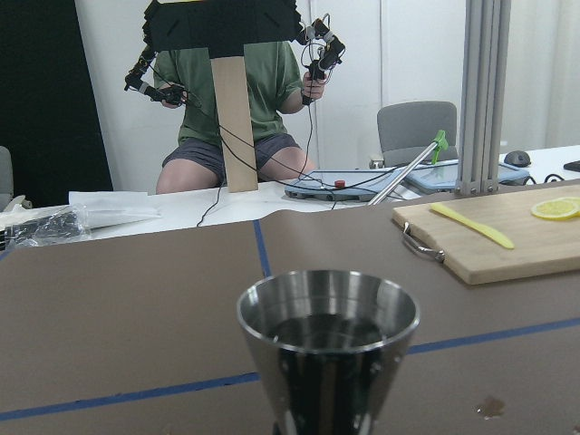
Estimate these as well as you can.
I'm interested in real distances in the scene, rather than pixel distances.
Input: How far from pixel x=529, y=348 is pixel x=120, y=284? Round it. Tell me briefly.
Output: About 45 centimeters.
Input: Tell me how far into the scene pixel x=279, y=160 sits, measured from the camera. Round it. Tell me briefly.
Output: Close to 151 centimeters.
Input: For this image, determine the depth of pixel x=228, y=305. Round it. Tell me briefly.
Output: About 46 centimeters.
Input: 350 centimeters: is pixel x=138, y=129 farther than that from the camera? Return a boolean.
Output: false
